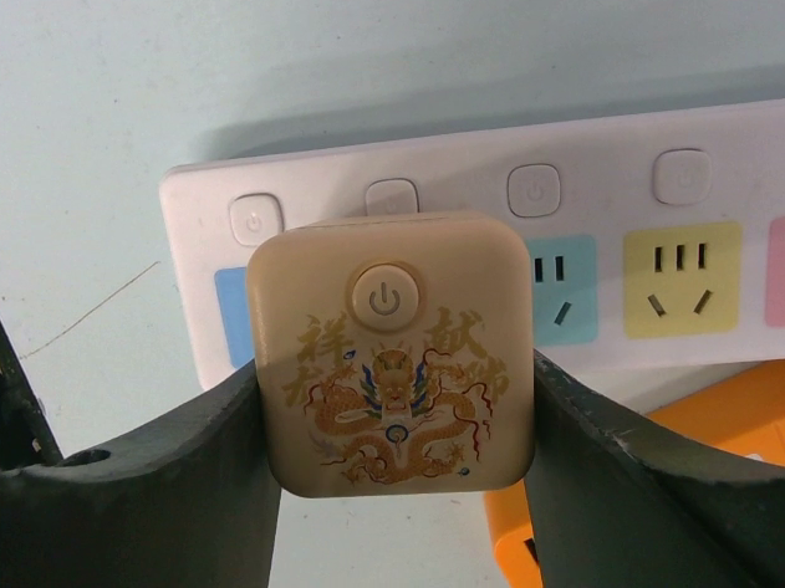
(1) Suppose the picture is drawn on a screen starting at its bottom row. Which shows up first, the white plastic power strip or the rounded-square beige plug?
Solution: the rounded-square beige plug
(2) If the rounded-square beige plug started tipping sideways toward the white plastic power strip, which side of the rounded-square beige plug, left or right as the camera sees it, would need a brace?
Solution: right
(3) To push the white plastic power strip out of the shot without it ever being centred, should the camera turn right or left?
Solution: left
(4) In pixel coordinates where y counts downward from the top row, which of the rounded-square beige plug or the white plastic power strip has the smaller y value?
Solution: the white plastic power strip
